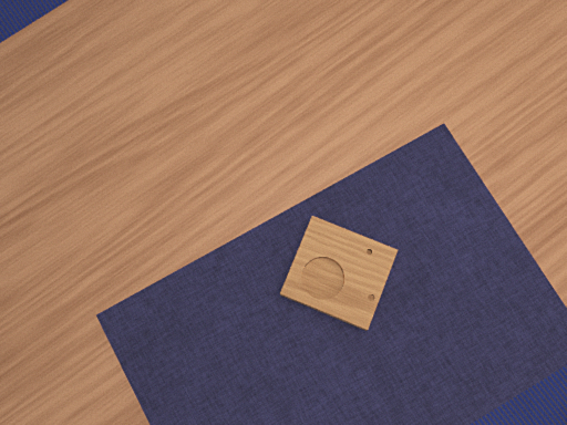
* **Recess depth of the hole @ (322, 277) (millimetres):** 10
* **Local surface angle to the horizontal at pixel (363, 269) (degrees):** 0
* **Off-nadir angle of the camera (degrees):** 13
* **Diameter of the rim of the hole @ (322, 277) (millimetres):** 47
